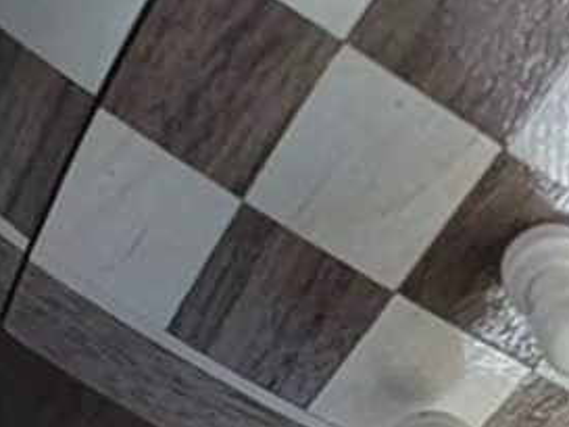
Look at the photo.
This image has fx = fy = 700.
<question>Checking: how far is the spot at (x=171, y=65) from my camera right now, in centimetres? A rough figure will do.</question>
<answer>Approximately 11 cm</answer>
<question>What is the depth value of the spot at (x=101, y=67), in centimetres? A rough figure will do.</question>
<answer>Approximately 11 cm</answer>
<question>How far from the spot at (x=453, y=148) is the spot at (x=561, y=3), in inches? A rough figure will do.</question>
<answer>Approximately 1 in</answer>
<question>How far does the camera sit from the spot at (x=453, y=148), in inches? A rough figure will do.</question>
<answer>Approximately 4 in</answer>
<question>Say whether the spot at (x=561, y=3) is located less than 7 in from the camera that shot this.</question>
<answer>Yes</answer>
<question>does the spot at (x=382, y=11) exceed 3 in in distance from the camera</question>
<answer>Yes</answer>
